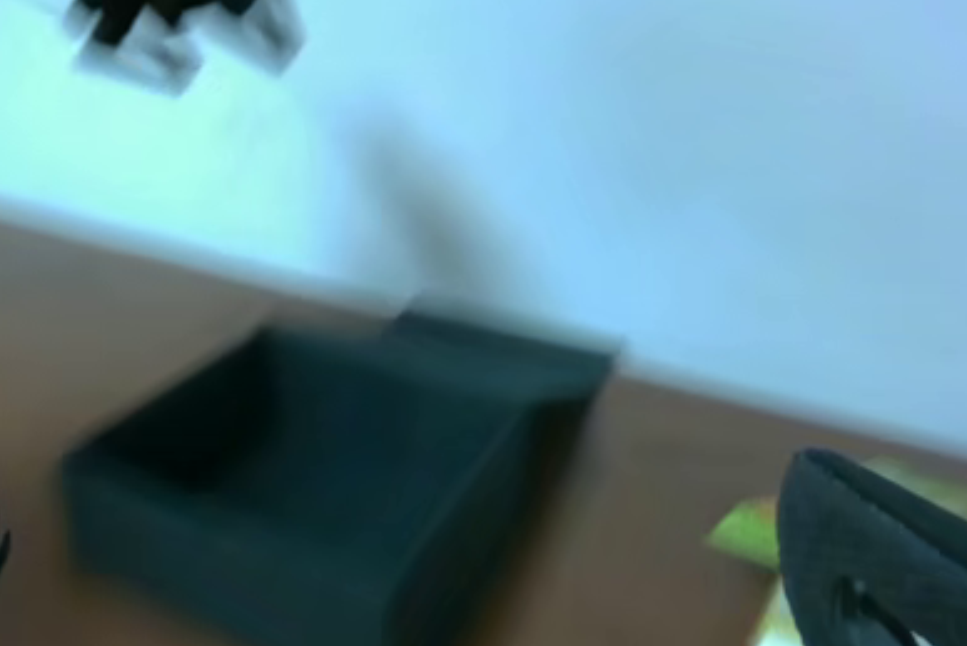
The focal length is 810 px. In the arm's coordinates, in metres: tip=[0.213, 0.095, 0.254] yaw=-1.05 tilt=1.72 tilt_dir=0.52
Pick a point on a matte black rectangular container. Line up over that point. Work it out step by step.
Matte black rectangular container: at (300, 497)
Where the gripper would land: below the image
Gap right in the image ≈ -0.058 m
Gap up in the image ≈ 0.359 m
Image right, in the arm's axes = (cos(yaw), sin(yaw)) = (cos(-1.05), sin(-1.05)) = (0.498, -0.867)
Image up, in the arm's axes = (-sin(yaw), cos(yaw)) = (0.867, 0.498)
Move = gap right · image right + gap up · image up = -0.058 · (0.498, -0.867) + 0.359 · (0.867, 0.498) = (0.282, 0.229) m
Goal = tip + move = (0.213, 0.095) + (0.282, 0.229) = (0.495, 0.324) m
Length of the move = √(0.282² + 0.229²) = 0.363 m
Lined up already (within 0.02 m)? 0.363 ≥ 0.02, so no
